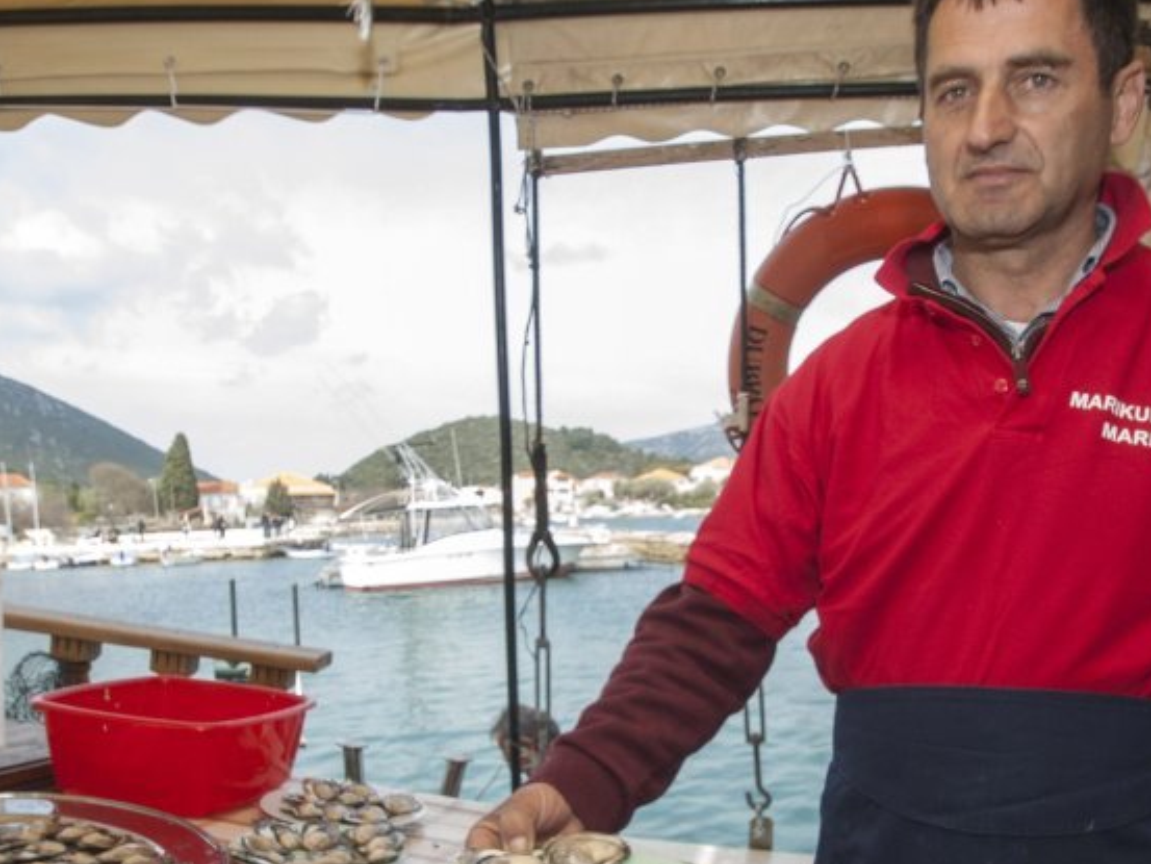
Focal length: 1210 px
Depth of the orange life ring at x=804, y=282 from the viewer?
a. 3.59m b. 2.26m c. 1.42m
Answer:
b
